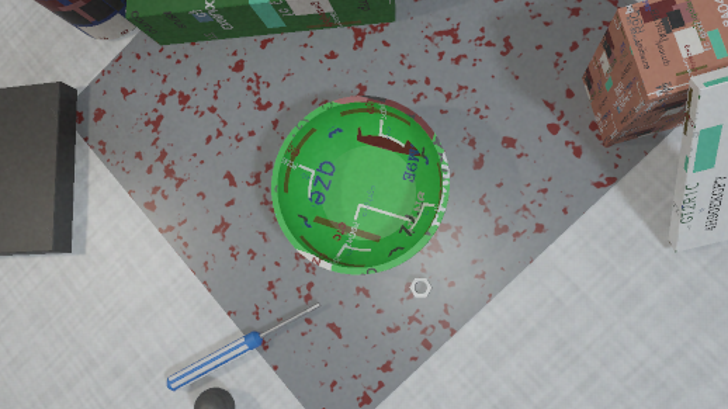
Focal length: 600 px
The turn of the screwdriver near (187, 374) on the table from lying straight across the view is 28 deg.
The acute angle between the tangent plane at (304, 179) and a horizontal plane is 52 deg.
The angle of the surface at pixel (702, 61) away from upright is 90 deg.
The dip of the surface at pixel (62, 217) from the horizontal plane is 89 deg.
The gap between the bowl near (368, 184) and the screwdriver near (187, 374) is 0.034 m.
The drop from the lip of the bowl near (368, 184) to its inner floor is 0.039 m.
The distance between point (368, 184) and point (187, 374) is 0.187 m.
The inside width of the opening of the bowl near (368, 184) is 0.109 m.
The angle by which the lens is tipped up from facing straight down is 13 deg.
